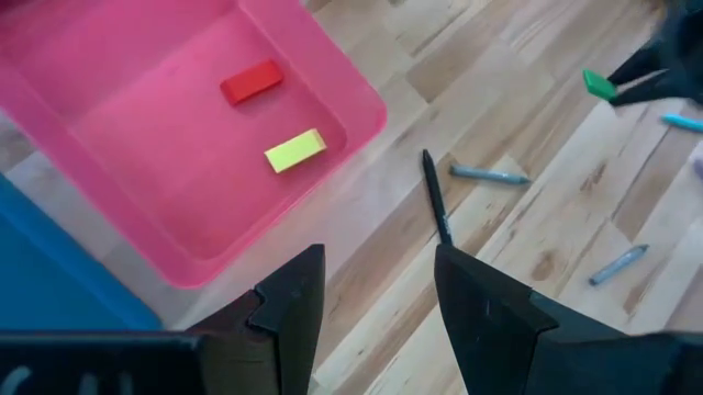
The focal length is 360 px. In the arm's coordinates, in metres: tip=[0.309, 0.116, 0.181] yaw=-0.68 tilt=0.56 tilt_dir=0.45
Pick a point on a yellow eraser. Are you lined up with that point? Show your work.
Yellow eraser: at (303, 146)
Going straight down, the gripper lands at: (307, 258)
Error right in the picture ≈ -0.005 m
Error up in the picture ≈ 0.094 m
Picture right, in the arm's axes = (cos(yaw), sin(yaw)) = (cos(-0.68), sin(-0.68)) = (0.778, -0.629)
Picture up, in the arm's axes = (-sin(yaw), cos(yaw)) = (0.629, 0.778)
Move = error right × picture right + error up × picture up = -0.005 × (0.778, -0.629) + 0.094 × (0.629, 0.778) = (0.055, 0.076) m
Goal = tip + move = (0.309, 0.116) + (0.055, 0.076) = (0.364, 0.192) m
Length of the move = √(0.055² + 0.076²) = 0.094 m
Lined up (within 0.02 m)? 0.094 ≥ 0.02, so no
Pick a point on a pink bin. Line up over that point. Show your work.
Pink bin: at (115, 65)
Going straight down, the gripper lands at: (307, 258)
Error right in the picture ≈ -0.153 m
Error up in the picture ≈ 0.151 m
Picture right, in the arm's axes = (cos(yaw), sin(yaw)) = (cos(-0.68), sin(-0.68)) = (0.778, -0.629)
Picture up, in the arm's axes = (-sin(yaw), cos(yaw)) = (0.629, 0.778)
Move = error right × picture right + error up × picture up = -0.153 × (0.778, -0.629) + 0.151 × (0.629, 0.778) = (-0.024, 0.214) m
Goal = tip + move = (0.309, 0.116) + (-0.024, 0.214) = (0.285, 0.330) m
Length of the move = √((-0.024)² + 0.214²) = 0.215 m
Lined up before moving (within 0.02 m)? 0.215 ≥ 0.02, so no
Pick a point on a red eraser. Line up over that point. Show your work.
Red eraser: at (259, 77)
Going straight down, the gripper lands at: (307, 258)
Error right in the picture ≈ -0.043 m
Error up in the picture ≈ 0.150 m
Picture right, in the arm's axes = (cos(yaw), sin(yaw)) = (cos(-0.68), sin(-0.68)) = (0.778, -0.629)
Picture up, in the arm's axes = (-sin(yaw), cos(yaw)) = (0.629, 0.778)
Move = error right × picture right + error up × picture up = -0.043 × (0.778, -0.629) + 0.150 × (0.629, 0.778) = (0.061, 0.144) m
Goal = tip + move = (0.309, 0.116) + (0.061, 0.144) = (0.370, 0.260) m
Length of the move = √(0.061² + 0.144²) = 0.156 m
Lined up before moving (within 0.02 m)? 0.156 ≥ 0.02, so no
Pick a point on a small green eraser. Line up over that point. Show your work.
Small green eraser: at (601, 88)
Going straight down, the gripper lands at: (307, 258)
Error right in the picture ≈ 0.249 m
Error up in the picture ≈ 0.146 m
Picture right, in the arm's axes = (cos(yaw), sin(yaw)) = (cos(-0.68), sin(-0.68)) = (0.778, -0.629)
Picture up, in the arm's axes = (-sin(yaw), cos(yaw)) = (0.629, 0.778)
Move = error right × picture right + error up × picture up = 0.249 × (0.778, -0.629) + 0.146 × (0.629, 0.778) = (0.286, -0.043) m
Goal = tip + move = (0.309, 0.116) + (0.286, -0.043) = (0.595, 0.073) m
Length of the move = √(0.286² + (-0.043)²) = 0.289 m
Lined up before moving (within 0.02 m)? 0.289 ≥ 0.02, so no
